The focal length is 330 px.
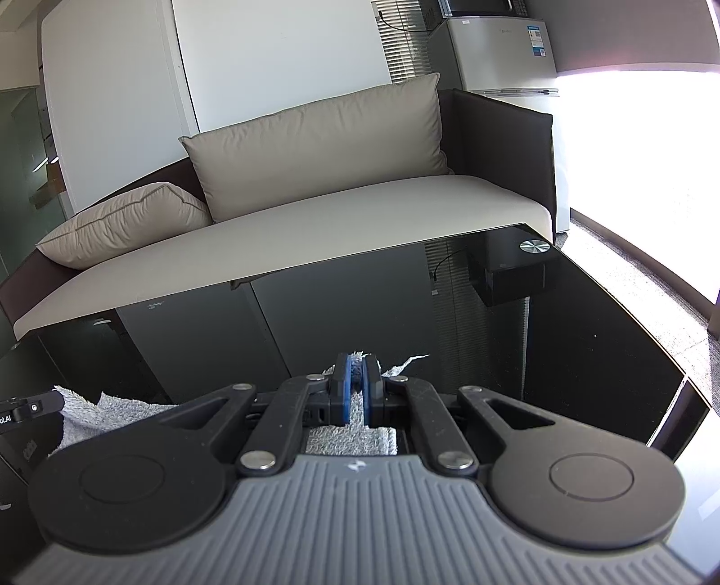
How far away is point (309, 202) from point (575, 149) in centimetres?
119.0

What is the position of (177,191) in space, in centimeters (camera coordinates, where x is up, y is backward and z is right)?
(34.3, -108.2, -66.6)

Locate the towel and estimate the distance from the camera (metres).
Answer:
[113, 410], 0.252 metres

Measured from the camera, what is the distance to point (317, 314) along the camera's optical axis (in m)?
0.344

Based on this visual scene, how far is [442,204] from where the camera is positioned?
71.5 centimetres

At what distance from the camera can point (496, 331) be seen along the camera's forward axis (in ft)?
0.833

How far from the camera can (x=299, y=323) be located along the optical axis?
337mm

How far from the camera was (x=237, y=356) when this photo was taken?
308mm

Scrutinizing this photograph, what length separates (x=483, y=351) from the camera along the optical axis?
23.7 centimetres

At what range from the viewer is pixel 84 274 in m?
1.130

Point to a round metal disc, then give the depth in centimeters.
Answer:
[534, 245], 36.8 centimeters

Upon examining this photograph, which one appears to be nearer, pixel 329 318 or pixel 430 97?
pixel 329 318

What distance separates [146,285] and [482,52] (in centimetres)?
140.3

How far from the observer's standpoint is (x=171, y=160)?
1.372 m

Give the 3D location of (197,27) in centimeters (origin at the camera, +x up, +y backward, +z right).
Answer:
(122.0, -109.7, -75.6)

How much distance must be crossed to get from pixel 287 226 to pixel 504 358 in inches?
26.60

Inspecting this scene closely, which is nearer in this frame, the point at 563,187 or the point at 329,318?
the point at 329,318

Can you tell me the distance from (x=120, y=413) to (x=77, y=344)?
0.328 meters

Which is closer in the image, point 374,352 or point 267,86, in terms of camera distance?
point 374,352
